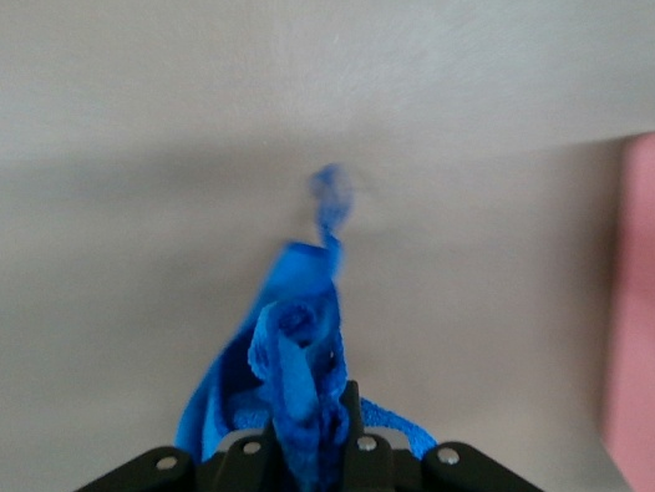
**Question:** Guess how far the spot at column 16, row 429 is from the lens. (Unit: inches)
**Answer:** 12 in.

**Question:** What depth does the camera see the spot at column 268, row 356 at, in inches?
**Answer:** 6 in.

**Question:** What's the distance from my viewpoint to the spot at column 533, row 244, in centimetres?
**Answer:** 28 cm.

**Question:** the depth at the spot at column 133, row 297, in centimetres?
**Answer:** 29 cm.

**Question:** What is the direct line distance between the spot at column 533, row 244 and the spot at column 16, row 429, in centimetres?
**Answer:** 34 cm.

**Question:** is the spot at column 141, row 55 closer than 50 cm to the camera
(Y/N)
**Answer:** Y.

